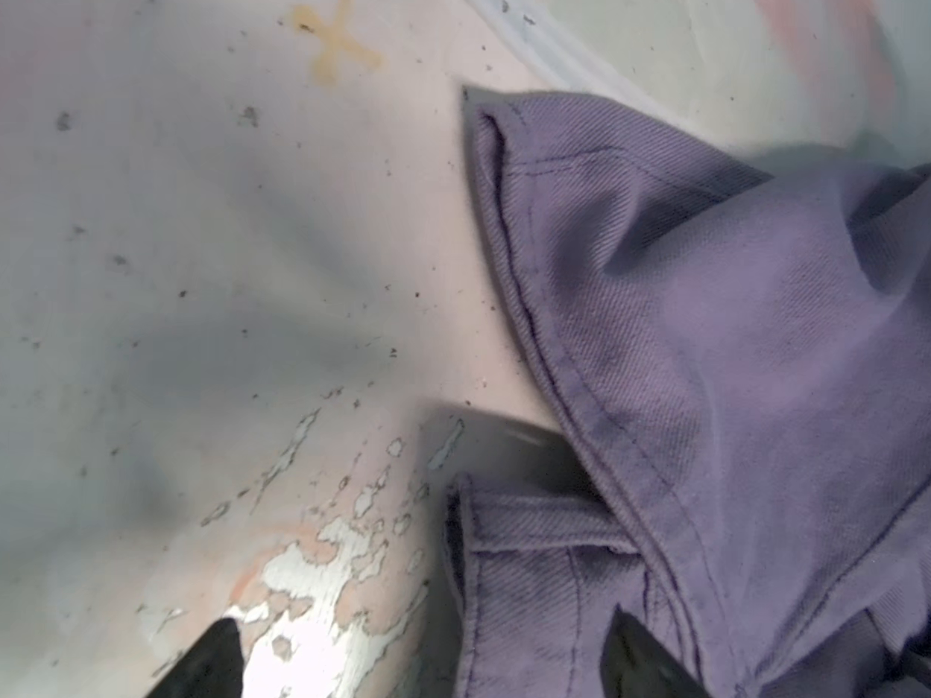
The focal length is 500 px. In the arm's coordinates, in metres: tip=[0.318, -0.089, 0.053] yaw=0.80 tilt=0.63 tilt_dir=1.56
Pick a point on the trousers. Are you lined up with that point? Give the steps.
Trousers: pixel (770, 364)
Where the gripper would land if lowered straight down: (342, 537)
Gap right in the picture ~ 0.141 m
Gap up in the picture ~ 0.038 m
Picture right, in the arm's axes = (cos(yaw), sin(yaw)) = (cos(0.80), sin(0.80)) = (0.697, 0.717)
Picture up, in the arm's axes = (-sin(yaw), cos(yaw)) = (-0.717, 0.697)
Move = gap right * picture right + gap up * picture up = 0.141 * (0.697, 0.717) + 0.038 * (-0.717, 0.697) = (0.071, 0.128) m
Target = tip + move = (0.318, -0.089) + (0.071, 0.128) = (0.389, 0.039) m
Length of the move = sqrt(0.071**2 + 0.128**2) = 0.146 m
Lined up (within 0.02 m)? 0.146 >= 0.02, so no
